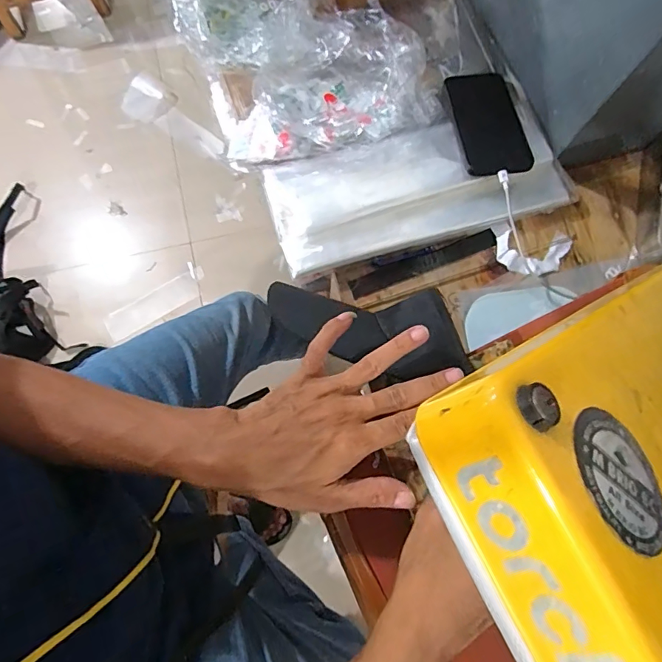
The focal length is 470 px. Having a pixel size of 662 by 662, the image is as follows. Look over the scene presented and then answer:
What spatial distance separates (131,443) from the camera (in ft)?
1.06

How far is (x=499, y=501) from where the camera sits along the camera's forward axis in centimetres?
13.3

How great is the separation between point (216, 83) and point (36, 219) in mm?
1028

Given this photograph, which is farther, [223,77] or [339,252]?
[223,77]

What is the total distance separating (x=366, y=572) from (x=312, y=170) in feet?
1.44

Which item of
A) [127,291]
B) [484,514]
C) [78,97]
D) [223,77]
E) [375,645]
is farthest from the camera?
[78,97]

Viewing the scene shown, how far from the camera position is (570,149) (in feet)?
1.87

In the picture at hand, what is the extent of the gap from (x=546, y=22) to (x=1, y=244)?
1.46 metres

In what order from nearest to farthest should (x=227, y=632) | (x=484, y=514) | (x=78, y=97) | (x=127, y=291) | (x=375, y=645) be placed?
(x=484, y=514) < (x=375, y=645) < (x=227, y=632) < (x=127, y=291) < (x=78, y=97)

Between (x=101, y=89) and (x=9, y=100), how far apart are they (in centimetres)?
36.7

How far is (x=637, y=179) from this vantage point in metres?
0.61

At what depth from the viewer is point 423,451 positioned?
147 millimetres

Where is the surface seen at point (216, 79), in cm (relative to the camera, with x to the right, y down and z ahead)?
(-15.2, -33.4, 62.0)

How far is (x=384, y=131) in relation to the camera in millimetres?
597

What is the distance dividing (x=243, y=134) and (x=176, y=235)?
87.2 cm

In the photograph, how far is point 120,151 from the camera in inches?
59.13

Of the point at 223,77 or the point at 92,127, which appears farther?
the point at 92,127

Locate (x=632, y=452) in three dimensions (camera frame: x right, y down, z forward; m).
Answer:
(0.098, 0.039, 0.151)

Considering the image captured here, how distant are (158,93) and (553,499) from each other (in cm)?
165.6

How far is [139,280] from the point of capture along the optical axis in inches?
53.70

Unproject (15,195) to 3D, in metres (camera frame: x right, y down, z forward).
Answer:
(-0.917, -0.394, 1.357)

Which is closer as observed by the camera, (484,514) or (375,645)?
(484,514)

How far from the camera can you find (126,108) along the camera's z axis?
1.46 meters
